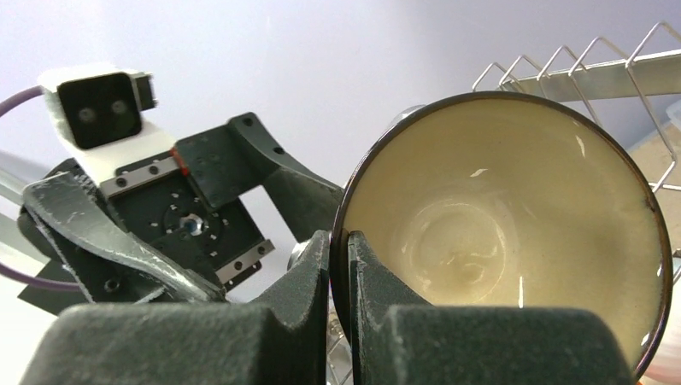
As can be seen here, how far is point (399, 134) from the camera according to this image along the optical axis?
5.79 inches

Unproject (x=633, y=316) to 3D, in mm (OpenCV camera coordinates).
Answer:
(118, 50, 146)

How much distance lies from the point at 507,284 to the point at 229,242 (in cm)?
16.6

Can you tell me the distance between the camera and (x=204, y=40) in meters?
0.600

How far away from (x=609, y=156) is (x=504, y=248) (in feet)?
0.186

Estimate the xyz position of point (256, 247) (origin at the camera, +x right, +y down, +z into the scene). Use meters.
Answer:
(-0.056, 0.036, 0.247)

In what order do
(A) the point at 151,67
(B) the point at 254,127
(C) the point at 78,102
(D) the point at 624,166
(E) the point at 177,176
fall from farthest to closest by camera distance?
(A) the point at 151,67 → (B) the point at 254,127 → (E) the point at 177,176 → (C) the point at 78,102 → (D) the point at 624,166

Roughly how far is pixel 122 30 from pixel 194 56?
0.115 metres

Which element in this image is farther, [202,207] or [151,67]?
[151,67]

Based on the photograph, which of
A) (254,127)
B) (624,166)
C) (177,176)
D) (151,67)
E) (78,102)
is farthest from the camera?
(151,67)

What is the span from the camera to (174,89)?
2.099 ft

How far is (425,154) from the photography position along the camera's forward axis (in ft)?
0.507

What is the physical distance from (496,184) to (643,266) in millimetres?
66

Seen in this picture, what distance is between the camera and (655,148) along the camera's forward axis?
566 millimetres

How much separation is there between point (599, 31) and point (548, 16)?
0.085 metres

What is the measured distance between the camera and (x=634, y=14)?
1.792ft

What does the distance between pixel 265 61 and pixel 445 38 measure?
11.41 inches

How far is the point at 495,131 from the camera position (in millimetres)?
154

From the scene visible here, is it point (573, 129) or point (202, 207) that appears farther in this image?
point (202, 207)

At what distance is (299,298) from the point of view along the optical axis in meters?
0.081

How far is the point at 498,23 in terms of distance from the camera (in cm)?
56.4

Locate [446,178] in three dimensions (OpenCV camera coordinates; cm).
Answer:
(4.6, -0.6, 16.1)

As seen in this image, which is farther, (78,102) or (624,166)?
(78,102)
